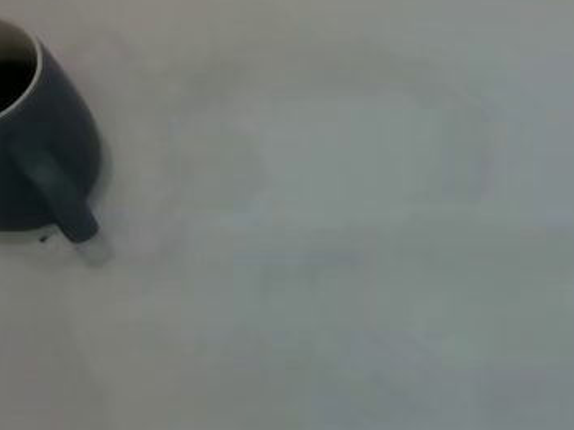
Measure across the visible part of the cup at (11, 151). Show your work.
Physical span ~ 10.9 cm
Endpoints: (11, 23), (11, 230)
Span in the image = 230 - 23 = 207 px
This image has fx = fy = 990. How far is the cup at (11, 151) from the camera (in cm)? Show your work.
Depth = focal length * physical span / span in the image = 990 * 10.9 / 207 = 52.1 cm
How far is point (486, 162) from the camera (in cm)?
58.4
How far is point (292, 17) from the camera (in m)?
0.637
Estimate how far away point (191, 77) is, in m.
0.611
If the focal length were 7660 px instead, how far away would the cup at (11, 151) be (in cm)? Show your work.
Depth = focal length * physical span / span in the image = 7660 * 10.9 / 207 = 403.4 cm
